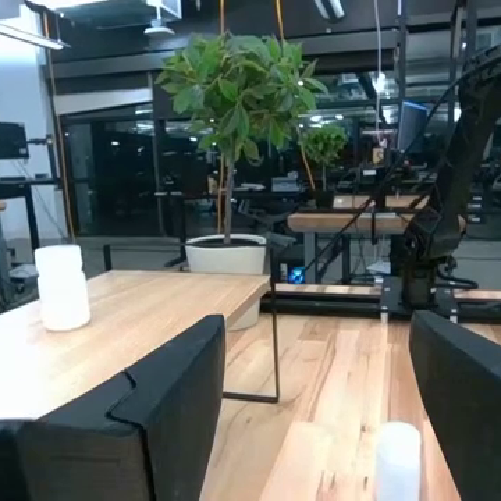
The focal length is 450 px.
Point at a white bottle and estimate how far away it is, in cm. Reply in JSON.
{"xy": [66, 312], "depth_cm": 33.3}
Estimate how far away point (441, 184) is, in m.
0.661
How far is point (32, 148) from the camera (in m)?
4.309
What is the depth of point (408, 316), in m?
0.725
